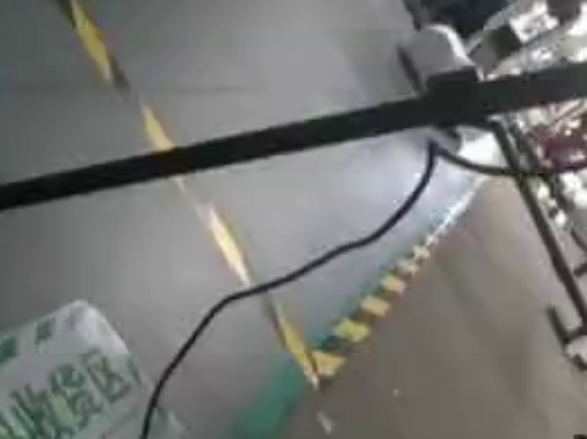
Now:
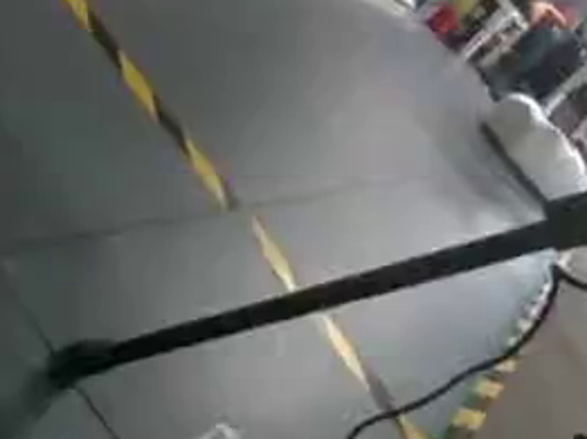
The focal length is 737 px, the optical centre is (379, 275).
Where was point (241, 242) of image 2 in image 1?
[125, 122]
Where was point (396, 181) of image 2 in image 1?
[303, 91]
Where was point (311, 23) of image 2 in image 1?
out of view
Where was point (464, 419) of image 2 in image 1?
[347, 330]
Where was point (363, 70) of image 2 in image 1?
out of view
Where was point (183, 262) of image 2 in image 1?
[55, 132]
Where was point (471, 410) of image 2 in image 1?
[355, 323]
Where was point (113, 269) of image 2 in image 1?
out of view
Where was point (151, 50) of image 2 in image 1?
out of view
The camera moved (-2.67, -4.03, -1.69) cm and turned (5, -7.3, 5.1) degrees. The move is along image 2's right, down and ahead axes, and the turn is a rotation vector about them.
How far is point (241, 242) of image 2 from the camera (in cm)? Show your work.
Same point in image 1: (125, 122)
Lens distortion: small
Without the rotation = (125, 122) rotated by (-5, 7.3, -5.1) degrees = (220, 210)
Parallax in y = 210 − 242 = -32 px
Pixels from centre = 210 − 275 = -65 px
Depth = (focal length × move down − pixels from centre × move ahead) / parallax = (737 × (-4.03) − (-65) × (-1.69)) / (-32) = (-2970.11 − 109.85) / (-32) = -3079.96 / (-32) = 96.2 cm
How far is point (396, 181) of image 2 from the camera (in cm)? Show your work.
Same point in image 1: (303, 91)
Lens distortion: small
Without the rotation = (303, 91) rotated by (-5, 7.3, -5.1) degrees = (385, 162)
Parallax in y = 162 − 181 = -19 px
Pixels from centre = 162 − 275 = -113 px
Depth = (focal length × move down − pixels from centre × move ahead) / parallax = (737 × (-4.03) − (-113) × (-1.69)) / (-19) = (-2970.11 − 190.97) / (-19) = -3161.08 / (-19) = 166.4 cm
